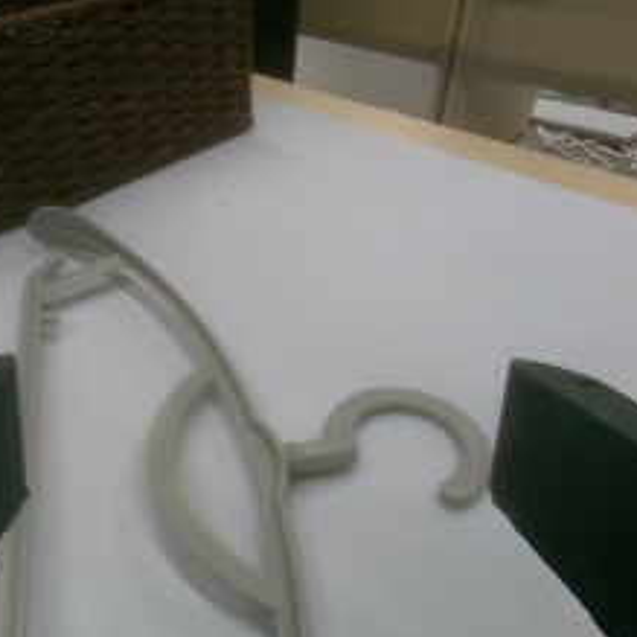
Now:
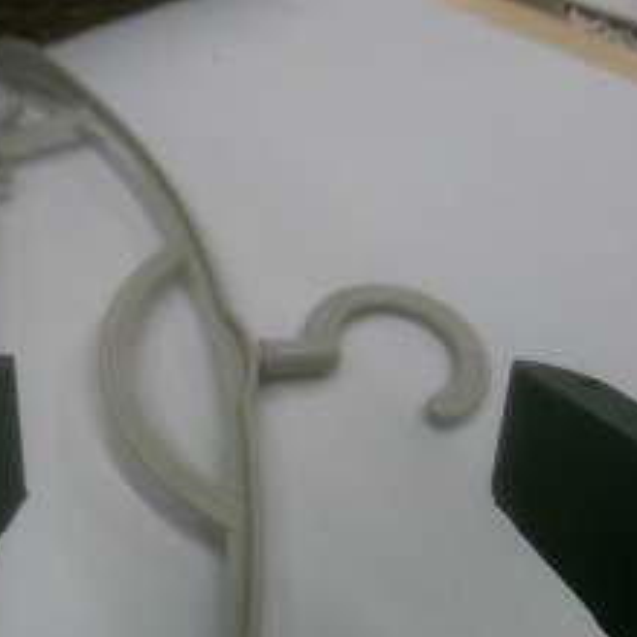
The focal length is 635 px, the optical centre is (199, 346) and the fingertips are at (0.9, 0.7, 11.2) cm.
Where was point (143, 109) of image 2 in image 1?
[166, 251]
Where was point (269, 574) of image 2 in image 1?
out of view
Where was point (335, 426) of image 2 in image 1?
[361, 515]
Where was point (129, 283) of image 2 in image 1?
[168, 402]
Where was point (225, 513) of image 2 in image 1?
[272, 596]
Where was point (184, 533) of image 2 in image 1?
[238, 620]
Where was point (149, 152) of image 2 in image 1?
[172, 287]
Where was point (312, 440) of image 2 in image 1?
[342, 529]
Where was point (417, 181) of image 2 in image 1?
[411, 295]
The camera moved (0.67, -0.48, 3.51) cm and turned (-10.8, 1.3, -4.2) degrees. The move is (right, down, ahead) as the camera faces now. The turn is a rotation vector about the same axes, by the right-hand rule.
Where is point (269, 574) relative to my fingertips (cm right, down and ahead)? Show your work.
Match in image 1: out of view, so can't triangulate
Depth by eye ≈ 17.6 cm
Right of the camera = (x - centre x) × depth / focal length = (269 - 199) × 17.6 / 635 = 1.9 cm
Down from the camera = (y - centre y) × depth / focal length = (574 - 346) × 17.6 / 635 = 6.3 cm
Offset = (right, down, depth) - fingertips = (1.9, 6.3, 17.6) - (0.9, 0.7, 11.2) = (1.0, 5.6, 6.4) cm
Between the fingers? no
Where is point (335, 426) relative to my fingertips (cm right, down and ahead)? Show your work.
Match in image 1: (361, 515)
Lens distortion: small
Corrected for the turn = (361, 515) rotated by (10.8, -1.3, 4.2) degrees = (333, 401)
Disparity in y = 401 - 426 = -25 px
Pixels from centre = 401 - 346 = 55 px
Depth = (focal length × move down - pixels from centre × move ahead) / disparity = (635 × (-0.48) - 55 × 3.51) / (-25) = (-304.8 - 193.05) / (-25) = -497.85 / (-25) = 19.9 cm
Right of the camera = (x - centre x) × depth / focal length = (335 - 199) × 19.9 / 635 = 4.3 cm
Down from the camera = (y - centre y) × depth / focal length = (426 - 346) × 19.9 / 635 = 2.5 cm
Offset = (right, down, depth) - fingertips = (4.3, 2.5, 19.9) - (0.9, 0.7, 11.2) = (3.4, 1.8, 8.7) cm
Between the fingers? no
